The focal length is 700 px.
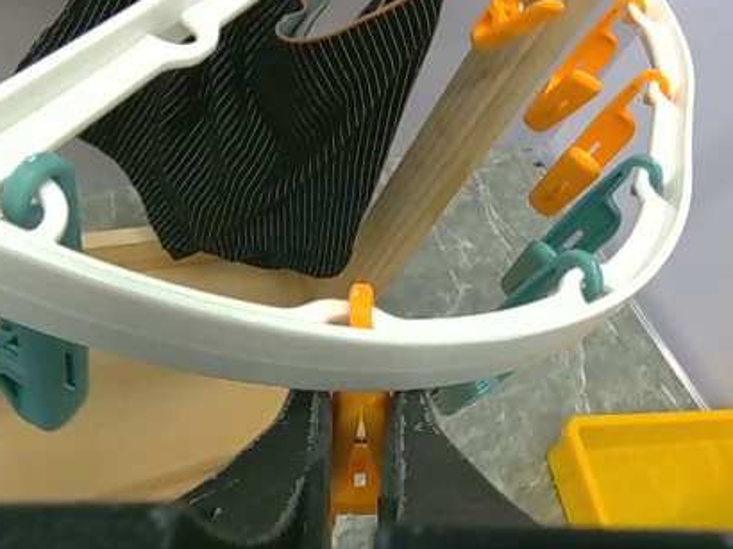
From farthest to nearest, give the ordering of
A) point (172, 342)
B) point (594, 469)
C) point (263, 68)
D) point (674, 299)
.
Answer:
point (674, 299)
point (594, 469)
point (263, 68)
point (172, 342)

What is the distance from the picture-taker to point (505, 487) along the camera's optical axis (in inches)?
26.44

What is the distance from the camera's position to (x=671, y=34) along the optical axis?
0.262 meters

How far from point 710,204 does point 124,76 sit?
873mm

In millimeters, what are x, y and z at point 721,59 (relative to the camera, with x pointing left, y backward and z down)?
(-429, -827, -259)

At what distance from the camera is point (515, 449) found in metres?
0.704

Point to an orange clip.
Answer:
(354, 464)

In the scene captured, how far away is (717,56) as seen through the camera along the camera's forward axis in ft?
2.724

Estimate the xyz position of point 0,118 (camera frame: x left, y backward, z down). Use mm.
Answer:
(64, -127, -27)

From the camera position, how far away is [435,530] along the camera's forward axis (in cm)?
3.3

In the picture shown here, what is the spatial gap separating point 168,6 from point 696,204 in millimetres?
863

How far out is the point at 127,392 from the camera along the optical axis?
0.572m

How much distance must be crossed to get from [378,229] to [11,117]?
442 mm

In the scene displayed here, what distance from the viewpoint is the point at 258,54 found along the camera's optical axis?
1.294 ft

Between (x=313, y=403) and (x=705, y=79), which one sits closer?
(x=313, y=403)

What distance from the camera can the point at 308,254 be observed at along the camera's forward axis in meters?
0.545

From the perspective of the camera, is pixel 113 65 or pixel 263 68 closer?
pixel 113 65

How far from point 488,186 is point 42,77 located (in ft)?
2.744
